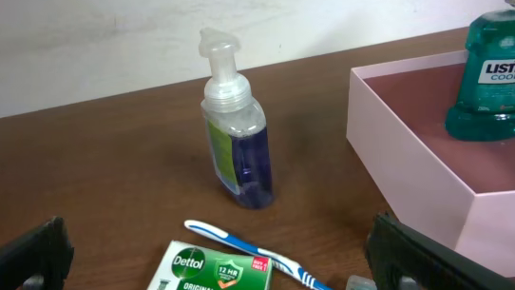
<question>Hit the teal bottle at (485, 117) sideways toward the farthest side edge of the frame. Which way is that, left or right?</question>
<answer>left</answer>
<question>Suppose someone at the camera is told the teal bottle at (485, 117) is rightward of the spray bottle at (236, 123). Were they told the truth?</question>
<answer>yes</answer>
